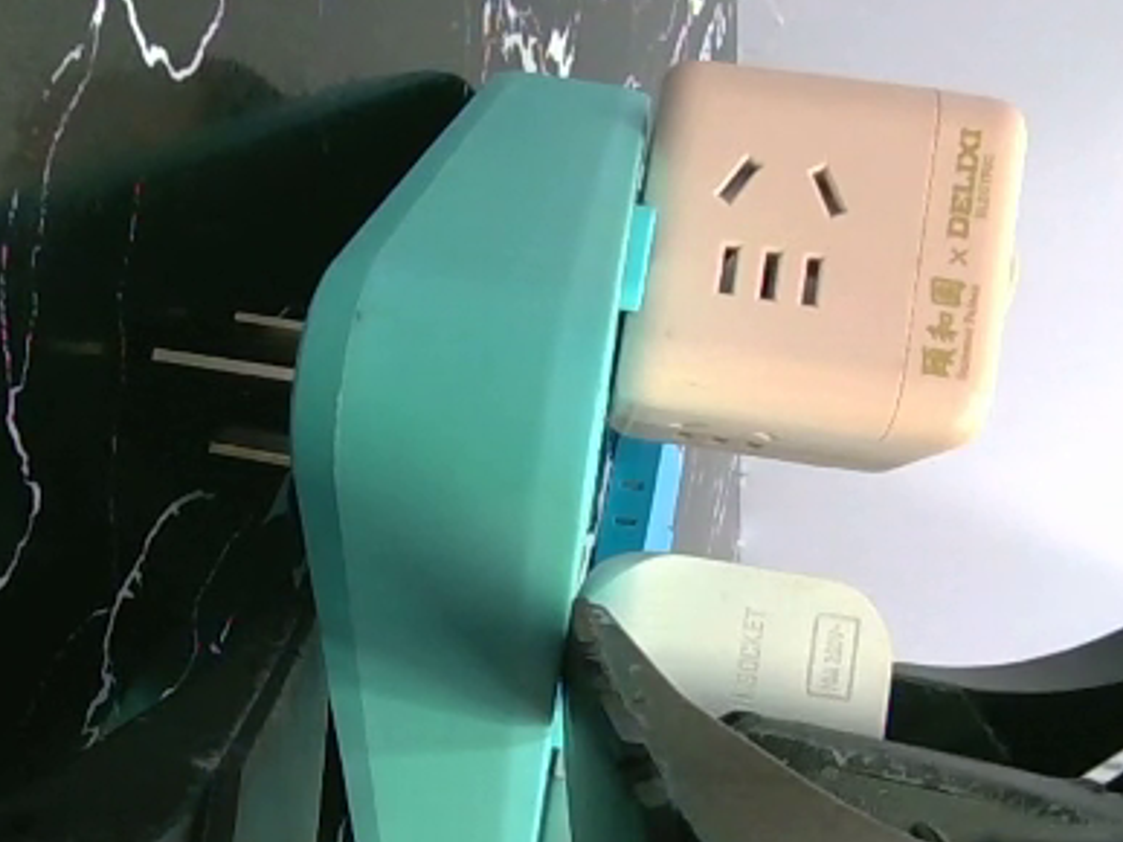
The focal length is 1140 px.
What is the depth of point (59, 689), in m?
0.121
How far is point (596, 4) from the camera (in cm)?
28.9
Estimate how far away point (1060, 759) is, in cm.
22.4
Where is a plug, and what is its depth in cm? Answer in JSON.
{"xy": [816, 320], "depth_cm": 17.2}
